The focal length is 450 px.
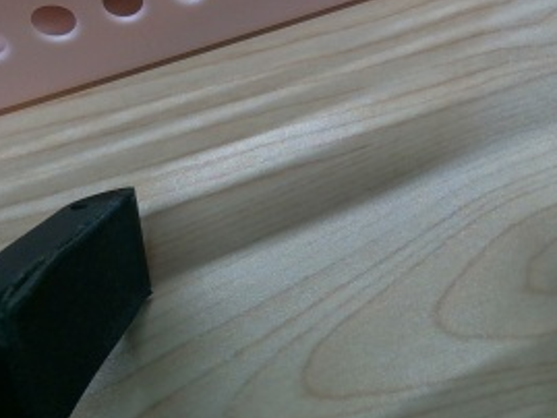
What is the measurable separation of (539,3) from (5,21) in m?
0.13

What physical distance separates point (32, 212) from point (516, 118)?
11.7 cm

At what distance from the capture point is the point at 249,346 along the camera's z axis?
9.2 cm

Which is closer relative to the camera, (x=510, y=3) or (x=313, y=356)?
(x=313, y=356)

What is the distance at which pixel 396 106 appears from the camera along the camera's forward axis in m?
0.11

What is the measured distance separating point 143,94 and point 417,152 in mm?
71

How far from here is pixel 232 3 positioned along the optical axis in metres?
0.11

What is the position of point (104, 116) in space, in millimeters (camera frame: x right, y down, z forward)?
(-43, -23, 117)

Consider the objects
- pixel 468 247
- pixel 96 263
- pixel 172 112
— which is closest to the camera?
pixel 96 263

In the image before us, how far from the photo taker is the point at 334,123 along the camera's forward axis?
11.0 centimetres

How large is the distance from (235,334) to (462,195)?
59mm

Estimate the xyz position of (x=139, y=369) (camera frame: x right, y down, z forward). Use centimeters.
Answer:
(-2.7, 3.2, 9.3)

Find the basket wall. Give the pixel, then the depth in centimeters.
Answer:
[15,48], 10.3 centimeters

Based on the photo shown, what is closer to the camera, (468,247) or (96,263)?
(96,263)

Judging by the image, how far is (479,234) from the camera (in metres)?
0.10

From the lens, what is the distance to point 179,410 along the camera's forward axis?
0.09 m

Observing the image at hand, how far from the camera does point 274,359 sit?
0.298ft

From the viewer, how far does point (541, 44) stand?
11.4 cm
